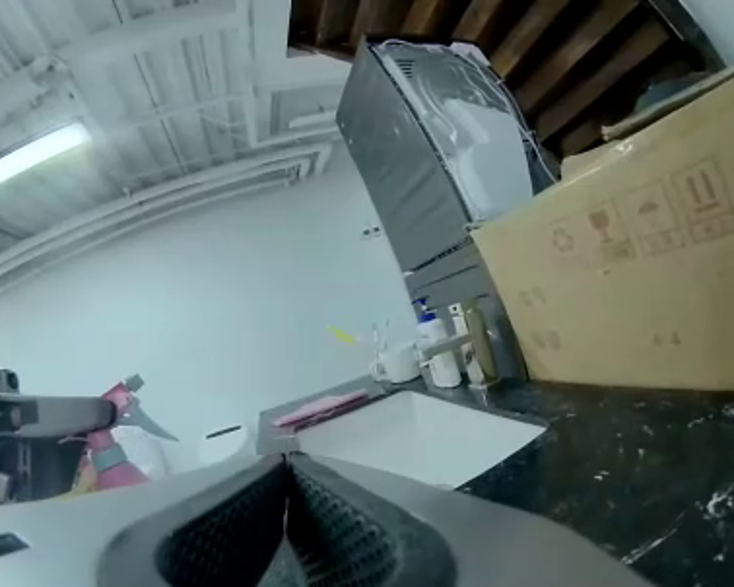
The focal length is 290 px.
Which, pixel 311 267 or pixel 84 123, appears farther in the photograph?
pixel 311 267

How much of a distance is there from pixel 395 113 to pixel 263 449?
1.11 metres

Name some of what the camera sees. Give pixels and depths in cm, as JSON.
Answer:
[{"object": "pink bottle", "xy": [113, 455], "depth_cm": 16.4}]

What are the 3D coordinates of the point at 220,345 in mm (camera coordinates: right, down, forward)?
(-1299, 467, 2375)

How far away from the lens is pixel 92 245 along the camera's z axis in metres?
2.02

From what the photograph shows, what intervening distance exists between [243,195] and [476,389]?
2815mm

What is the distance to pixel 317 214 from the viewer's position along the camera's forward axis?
9.591 feet

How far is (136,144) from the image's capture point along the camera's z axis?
175.6cm

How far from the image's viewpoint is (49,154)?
3.219ft

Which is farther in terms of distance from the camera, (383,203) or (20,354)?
(20,354)

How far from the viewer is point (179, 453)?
205.9cm

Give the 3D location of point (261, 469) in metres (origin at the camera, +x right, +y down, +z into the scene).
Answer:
(-0.034, 0.061, 0.086)

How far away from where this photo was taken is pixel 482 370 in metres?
0.55

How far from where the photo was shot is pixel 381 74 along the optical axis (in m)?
0.95

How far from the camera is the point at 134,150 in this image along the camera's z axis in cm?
179.4

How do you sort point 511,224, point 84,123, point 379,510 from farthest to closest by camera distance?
point 84,123 > point 511,224 > point 379,510

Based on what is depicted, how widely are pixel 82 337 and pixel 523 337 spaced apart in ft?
10.66

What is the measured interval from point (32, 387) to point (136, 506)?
3630 mm
